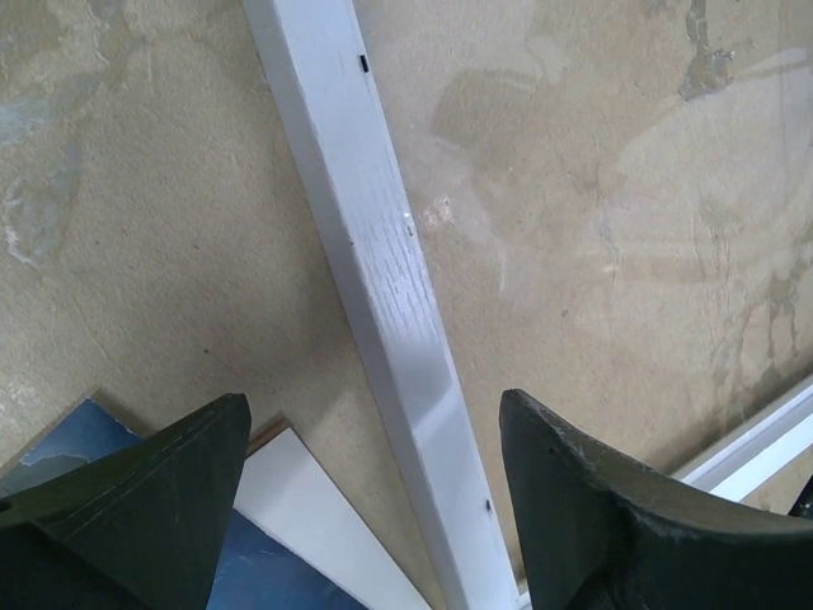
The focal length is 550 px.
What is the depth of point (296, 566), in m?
0.179
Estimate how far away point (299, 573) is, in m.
0.180
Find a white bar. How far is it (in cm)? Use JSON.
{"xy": [306, 34], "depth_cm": 12.9}
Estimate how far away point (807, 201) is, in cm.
27.4
